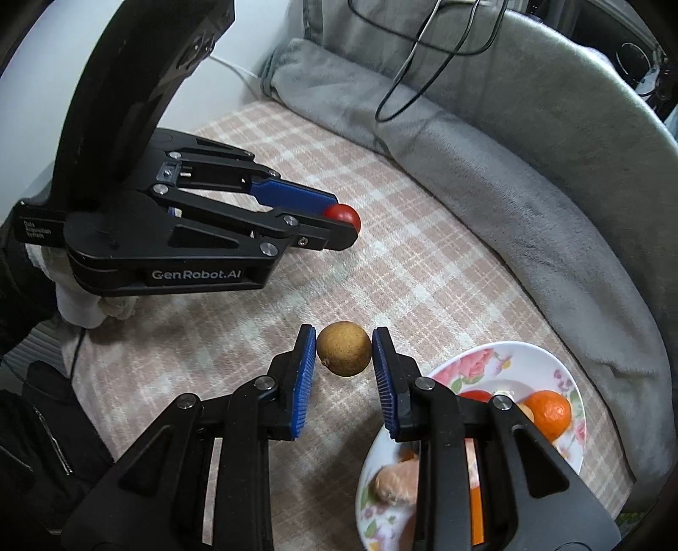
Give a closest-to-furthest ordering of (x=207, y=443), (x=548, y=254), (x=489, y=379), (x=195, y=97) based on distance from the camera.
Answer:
(x=207, y=443) → (x=489, y=379) → (x=548, y=254) → (x=195, y=97)

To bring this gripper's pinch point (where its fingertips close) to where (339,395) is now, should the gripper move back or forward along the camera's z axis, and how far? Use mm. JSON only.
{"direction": "forward", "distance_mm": 26}

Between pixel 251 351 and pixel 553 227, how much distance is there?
254mm

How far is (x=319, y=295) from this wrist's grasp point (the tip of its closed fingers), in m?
0.065

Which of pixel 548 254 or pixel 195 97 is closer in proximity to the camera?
pixel 548 254

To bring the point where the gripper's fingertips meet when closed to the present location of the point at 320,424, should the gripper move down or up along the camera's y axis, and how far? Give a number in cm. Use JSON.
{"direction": "down", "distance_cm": 6.5}

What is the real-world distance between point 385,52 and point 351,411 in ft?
1.185

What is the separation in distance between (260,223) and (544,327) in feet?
0.800

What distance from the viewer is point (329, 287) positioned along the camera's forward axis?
0.193 metres

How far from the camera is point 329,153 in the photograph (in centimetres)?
26.9

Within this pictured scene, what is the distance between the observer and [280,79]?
0.297 meters

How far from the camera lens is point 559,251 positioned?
0.530ft

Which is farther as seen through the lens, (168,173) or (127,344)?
(127,344)

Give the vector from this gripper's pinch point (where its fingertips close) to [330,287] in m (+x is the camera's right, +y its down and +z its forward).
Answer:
(-0.009, -0.022, 0.064)

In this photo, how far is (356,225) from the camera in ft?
0.544

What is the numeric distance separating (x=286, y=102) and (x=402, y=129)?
189 millimetres

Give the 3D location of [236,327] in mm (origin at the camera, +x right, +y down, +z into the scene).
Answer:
(-75, 43, 173)

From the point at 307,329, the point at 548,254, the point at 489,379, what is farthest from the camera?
the point at 548,254

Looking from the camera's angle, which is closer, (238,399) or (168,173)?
(238,399)

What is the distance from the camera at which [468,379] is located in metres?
0.139

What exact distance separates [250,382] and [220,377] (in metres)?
0.099

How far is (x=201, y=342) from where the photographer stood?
164 millimetres

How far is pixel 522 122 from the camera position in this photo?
0.164 metres

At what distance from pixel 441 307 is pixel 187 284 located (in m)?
0.172

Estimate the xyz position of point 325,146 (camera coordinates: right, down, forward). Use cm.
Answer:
(-1.8, -13.7, 27.5)

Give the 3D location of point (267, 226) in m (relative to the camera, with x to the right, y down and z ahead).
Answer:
(-0.031, -0.017, 0.107)

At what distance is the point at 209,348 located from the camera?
0.162m
